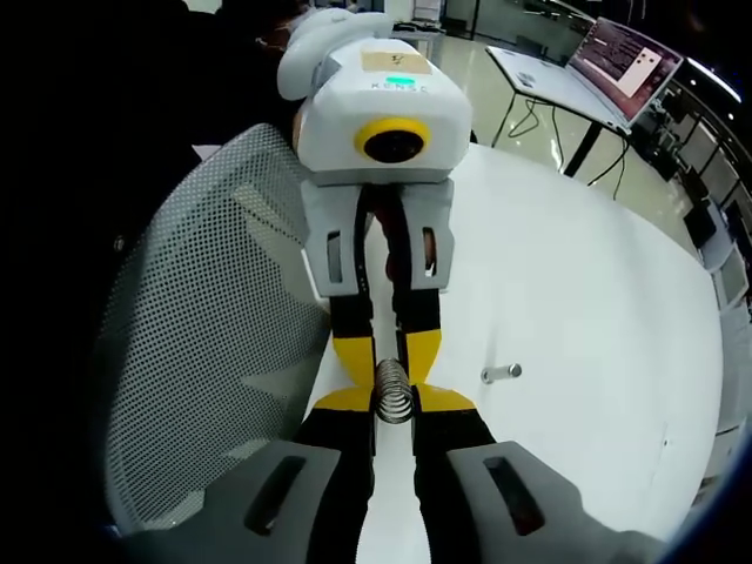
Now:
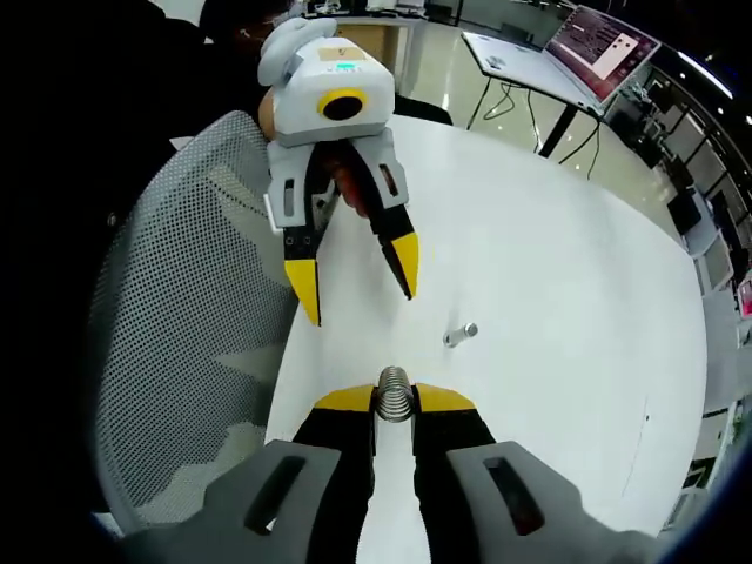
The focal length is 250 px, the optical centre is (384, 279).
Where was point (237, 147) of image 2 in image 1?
[265, 165]
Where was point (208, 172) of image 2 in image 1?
[232, 192]
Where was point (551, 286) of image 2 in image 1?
[582, 315]
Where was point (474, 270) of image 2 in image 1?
[507, 300]
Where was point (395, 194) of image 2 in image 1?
moved
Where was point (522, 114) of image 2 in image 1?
[544, 131]
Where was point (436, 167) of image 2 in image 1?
[469, 189]
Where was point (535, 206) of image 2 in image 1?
[567, 231]
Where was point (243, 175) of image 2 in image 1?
[272, 193]
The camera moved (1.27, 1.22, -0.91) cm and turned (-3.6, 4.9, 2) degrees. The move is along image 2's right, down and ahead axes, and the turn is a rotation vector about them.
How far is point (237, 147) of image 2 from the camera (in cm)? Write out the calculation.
In image 1: (265, 165)
Lens distortion: too large to triangulate
Estimated depth ~ 16.6 cm
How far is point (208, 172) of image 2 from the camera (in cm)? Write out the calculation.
In image 1: (232, 192)
Lens distortion: too large to triangulate
Estimated depth ~ 15.1 cm
